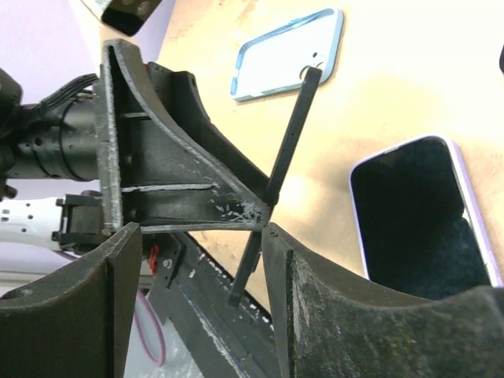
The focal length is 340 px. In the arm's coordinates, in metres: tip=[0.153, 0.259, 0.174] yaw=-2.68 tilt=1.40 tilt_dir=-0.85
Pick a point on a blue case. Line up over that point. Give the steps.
Blue case: at (272, 59)
Going straight down, the gripper lands at: (393, 262)
Error right in the image ≈ -0.093 m
Error up in the image ≈ 0.246 m
Image right, in the arm's axes = (cos(yaw), sin(yaw)) = (cos(-2.68), sin(-2.68)) = (-0.895, -0.445)
Image up, in the arm's axes = (-sin(yaw), cos(yaw)) = (0.445, -0.895)
Move = error right · image right + error up · image up = -0.093 · (-0.895, -0.445) + 0.246 · (0.445, -0.895) = (0.193, -0.179) m
Target = tip + move = (0.153, 0.259) + (0.193, -0.179) = (0.346, 0.080) m
Length of the move = √(0.193² + (-0.179)²) = 0.263 m
Lined up already (within 0.02 m)? 0.263 ≥ 0.02, so no
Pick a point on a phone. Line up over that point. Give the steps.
Phone: at (428, 256)
Going straight down, the gripper lands at: (393, 262)
Error right in the image ≈ 0.022 m
Error up in the image ≈ 0.000 m
Image right, in the arm's axes = (cos(yaw), sin(yaw)) = (cos(-2.68), sin(-2.68)) = (-0.895, -0.445)
Image up, in the arm's axes = (-sin(yaw), cos(yaw)) = (0.445, -0.895)
Move = error right · image right + error up · image up = 0.022 · (-0.895, -0.445) + 0.000 · (0.445, -0.895) = (-0.020, -0.010) m
Target = tip + move = (0.153, 0.259) + (-0.020, -0.010) = (0.133, 0.249) m
Length of the move = √((-0.020)² + (-0.010)²) = 0.022 m
Lined up already (within 0.02 m)? 0.022 ≥ 0.02, so no
